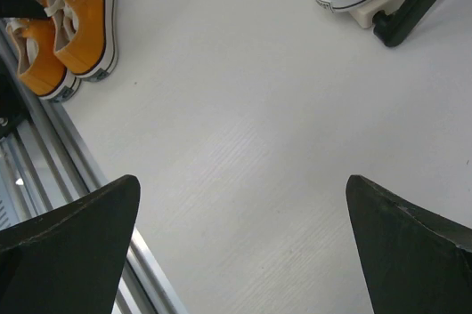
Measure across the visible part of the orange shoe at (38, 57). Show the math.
True size ≈ 13.4 cm
Edges: (21, 18), (59, 101)
Apparent size = √((59 - 21)² + (101 - 18)²) = 91 px
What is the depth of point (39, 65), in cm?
46.4
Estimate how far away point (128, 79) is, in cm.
47.9
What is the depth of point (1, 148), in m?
0.523
